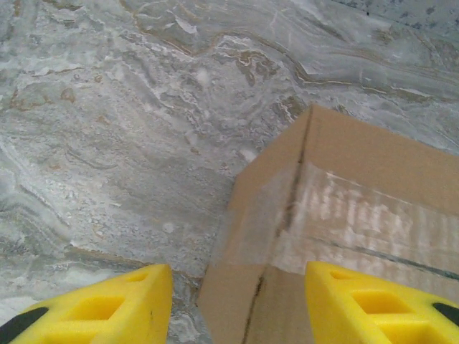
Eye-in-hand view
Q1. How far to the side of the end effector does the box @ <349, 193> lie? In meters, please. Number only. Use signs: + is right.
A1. +0.053

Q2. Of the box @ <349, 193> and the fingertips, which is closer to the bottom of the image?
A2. the fingertips

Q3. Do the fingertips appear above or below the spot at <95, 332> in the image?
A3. above

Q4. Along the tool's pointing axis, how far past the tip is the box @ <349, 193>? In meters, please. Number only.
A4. 0.047

